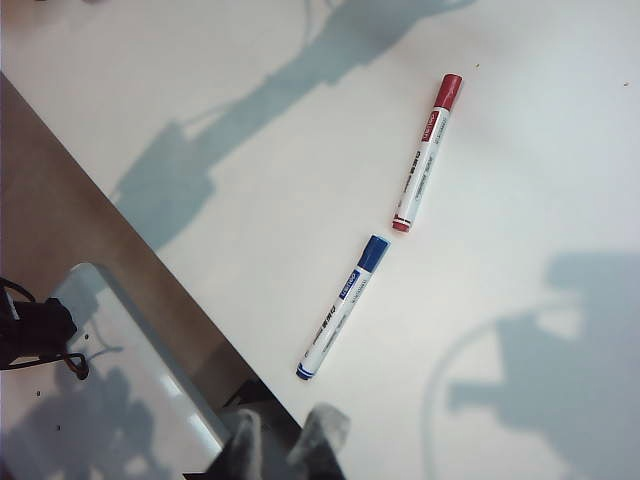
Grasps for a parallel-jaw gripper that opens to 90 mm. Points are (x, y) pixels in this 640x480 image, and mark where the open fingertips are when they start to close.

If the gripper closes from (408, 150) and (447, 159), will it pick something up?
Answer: Yes

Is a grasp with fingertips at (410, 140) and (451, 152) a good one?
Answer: Yes

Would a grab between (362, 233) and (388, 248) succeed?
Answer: No

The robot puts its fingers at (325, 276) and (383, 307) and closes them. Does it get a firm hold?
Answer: Yes

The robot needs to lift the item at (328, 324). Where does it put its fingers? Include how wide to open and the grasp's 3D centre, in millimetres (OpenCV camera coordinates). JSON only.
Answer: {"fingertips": [[327, 298], [359, 319]], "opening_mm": 37, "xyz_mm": [16, 64, 414]}

